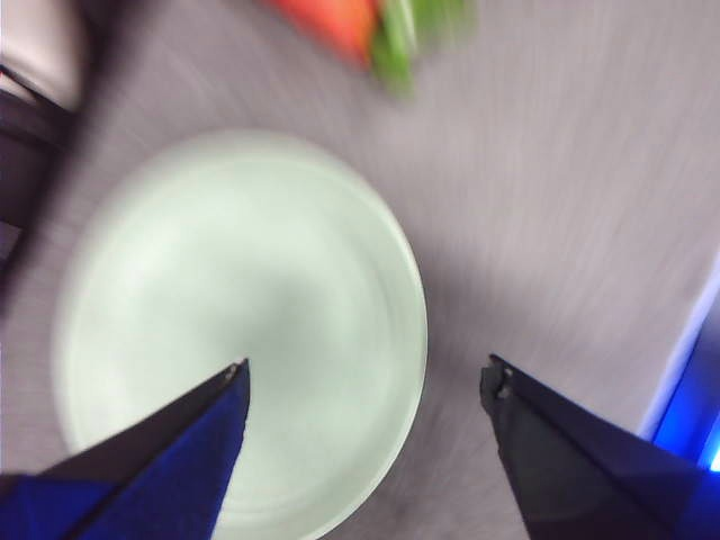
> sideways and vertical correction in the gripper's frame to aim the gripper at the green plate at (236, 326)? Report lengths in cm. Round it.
left: 7 cm and down: 6 cm
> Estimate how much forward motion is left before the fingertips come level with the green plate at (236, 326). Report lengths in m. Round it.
about 0.14 m
